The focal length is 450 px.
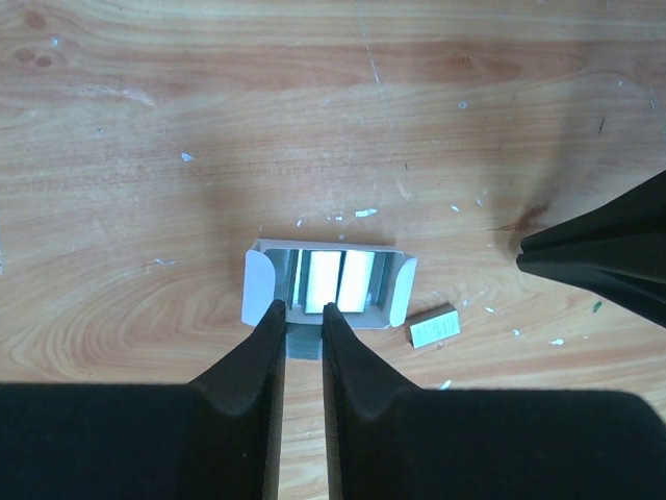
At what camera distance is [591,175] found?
199 mm

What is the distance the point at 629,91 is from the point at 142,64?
188 mm

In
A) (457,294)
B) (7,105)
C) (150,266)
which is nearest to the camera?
(7,105)

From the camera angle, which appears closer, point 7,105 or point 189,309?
point 7,105

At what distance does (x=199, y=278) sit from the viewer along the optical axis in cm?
16.9

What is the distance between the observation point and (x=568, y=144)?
0.191 meters

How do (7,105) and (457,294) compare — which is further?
(457,294)

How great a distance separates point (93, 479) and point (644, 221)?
162 mm

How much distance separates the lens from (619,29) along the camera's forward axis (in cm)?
17.9

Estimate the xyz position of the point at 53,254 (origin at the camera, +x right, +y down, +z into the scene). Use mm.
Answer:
(-99, 2, 153)

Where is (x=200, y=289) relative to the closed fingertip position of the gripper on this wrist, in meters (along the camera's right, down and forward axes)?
(-0.042, -0.005, 0.022)

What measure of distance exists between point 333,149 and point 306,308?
6.2 centimetres

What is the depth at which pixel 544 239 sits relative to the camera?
0.588 ft

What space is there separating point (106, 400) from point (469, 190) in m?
0.173

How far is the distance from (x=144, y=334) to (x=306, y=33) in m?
0.126

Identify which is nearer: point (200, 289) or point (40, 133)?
point (40, 133)

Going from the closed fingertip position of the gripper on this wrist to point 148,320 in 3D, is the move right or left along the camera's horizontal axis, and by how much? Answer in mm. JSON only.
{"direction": "left", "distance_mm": 62}

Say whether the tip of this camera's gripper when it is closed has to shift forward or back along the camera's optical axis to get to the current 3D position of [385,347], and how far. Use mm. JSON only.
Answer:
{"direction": "forward", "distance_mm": 54}

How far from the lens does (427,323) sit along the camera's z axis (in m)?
0.197

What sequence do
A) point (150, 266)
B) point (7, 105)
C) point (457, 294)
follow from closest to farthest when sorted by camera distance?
point (7, 105) < point (150, 266) < point (457, 294)

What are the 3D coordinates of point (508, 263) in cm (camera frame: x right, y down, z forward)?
(7.7, 0.6, 20.3)

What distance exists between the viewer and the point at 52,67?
13.4 centimetres

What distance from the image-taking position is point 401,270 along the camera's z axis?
170mm

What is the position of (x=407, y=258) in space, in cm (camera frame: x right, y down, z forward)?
(2.8, 0.3, 17.0)

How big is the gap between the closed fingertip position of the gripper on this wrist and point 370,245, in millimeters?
45

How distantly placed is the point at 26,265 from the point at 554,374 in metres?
0.243

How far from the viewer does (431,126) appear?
0.566 ft
